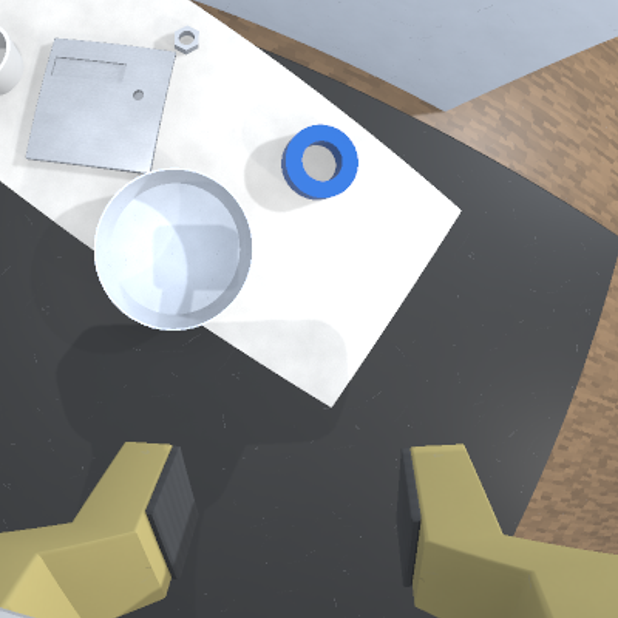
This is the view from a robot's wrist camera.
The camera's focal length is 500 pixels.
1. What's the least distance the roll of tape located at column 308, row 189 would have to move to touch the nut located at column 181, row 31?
~10.8 cm
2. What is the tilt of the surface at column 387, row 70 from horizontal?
~90°
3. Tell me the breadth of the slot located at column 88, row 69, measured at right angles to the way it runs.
~1.6 cm
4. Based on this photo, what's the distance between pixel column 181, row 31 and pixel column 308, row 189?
~16.3 cm
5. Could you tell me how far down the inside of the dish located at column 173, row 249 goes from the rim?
~2.9 cm
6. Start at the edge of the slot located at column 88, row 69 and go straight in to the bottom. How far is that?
~0.3 cm
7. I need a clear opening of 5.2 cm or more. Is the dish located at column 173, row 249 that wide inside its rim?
yes
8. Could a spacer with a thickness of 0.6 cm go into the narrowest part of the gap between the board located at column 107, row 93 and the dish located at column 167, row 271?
yes
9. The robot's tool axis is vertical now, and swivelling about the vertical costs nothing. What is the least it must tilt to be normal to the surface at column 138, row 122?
~0°
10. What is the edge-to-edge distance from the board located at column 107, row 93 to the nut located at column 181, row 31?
~0.4 cm
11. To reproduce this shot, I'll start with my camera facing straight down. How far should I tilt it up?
~15°
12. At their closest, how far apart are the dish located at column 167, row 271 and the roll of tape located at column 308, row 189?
~4.6 cm
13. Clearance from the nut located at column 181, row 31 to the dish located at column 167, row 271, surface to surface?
~10.1 cm
